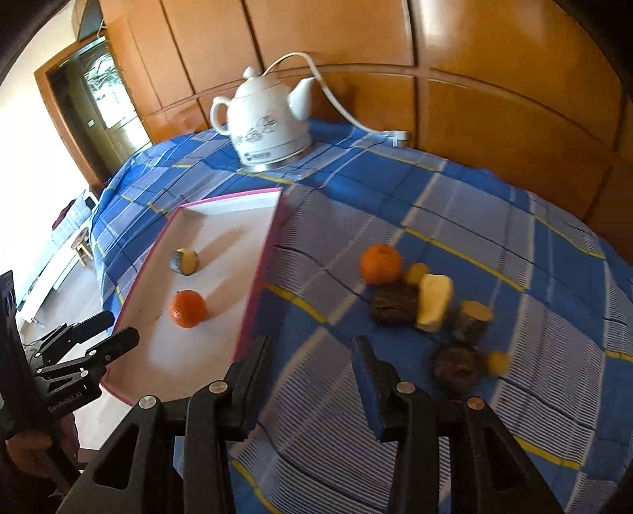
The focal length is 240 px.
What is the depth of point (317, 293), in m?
0.229
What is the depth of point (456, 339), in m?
0.177
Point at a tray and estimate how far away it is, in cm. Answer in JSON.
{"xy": [232, 231], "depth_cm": 31.8}
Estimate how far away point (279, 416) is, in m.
0.168
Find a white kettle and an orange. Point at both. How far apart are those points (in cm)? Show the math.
White kettle: at (267, 116), depth ≈ 33.2 cm
Orange: at (381, 263), depth ≈ 21.8 cm
Gap across the image ≈ 28.4 cm
Depth gap = 33.2 − 21.8 = 11.4 cm
Straight-line distance = √(gap across the image² + depth gap²) = √(28.4² + 11.4²) = 30.6 cm
